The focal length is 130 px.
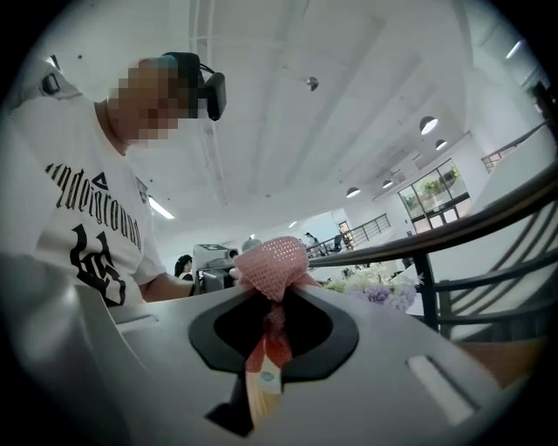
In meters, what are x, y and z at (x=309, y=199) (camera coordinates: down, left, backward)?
(-0.730, -1.258, -5.401)

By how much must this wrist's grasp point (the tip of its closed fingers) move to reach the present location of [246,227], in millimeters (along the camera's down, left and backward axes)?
(322, 1193, -4505)

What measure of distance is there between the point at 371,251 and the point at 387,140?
18.784 feet

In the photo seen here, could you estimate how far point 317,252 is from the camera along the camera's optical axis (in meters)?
5.373

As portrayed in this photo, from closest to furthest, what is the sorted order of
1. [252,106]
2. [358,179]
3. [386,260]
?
[386,260] < [252,106] < [358,179]

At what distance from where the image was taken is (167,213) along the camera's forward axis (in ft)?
8.917

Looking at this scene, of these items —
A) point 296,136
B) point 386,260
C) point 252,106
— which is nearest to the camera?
point 386,260

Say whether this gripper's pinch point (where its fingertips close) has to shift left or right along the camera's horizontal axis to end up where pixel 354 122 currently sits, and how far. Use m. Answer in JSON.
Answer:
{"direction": "right", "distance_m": 2.122}

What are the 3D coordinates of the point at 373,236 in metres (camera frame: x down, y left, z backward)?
(0.947, -4.606, -5.646)

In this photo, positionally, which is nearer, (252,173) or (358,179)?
(252,173)

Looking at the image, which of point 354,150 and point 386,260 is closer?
point 386,260

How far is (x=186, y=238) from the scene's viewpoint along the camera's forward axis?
401.2 centimetres

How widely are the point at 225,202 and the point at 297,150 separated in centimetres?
292.4

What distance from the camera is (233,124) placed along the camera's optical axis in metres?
2.224

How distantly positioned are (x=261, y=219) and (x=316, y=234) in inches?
102.37

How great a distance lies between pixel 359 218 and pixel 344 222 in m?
0.802

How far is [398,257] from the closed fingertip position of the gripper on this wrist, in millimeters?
621

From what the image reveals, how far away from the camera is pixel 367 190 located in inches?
242.64

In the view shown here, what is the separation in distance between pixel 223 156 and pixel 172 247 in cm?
364.2

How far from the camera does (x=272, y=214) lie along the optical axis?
4.922 metres

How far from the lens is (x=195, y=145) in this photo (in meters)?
2.063

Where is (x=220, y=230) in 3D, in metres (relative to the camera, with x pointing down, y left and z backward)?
(0.459, 2.091, -4.365)

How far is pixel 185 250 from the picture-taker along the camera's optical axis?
3.922m

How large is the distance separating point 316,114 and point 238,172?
8.205 feet

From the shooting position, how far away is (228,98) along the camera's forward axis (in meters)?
1.712

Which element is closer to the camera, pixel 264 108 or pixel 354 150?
pixel 264 108

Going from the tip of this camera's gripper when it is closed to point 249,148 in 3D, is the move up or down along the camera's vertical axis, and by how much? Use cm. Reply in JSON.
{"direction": "up", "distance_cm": 173.1}
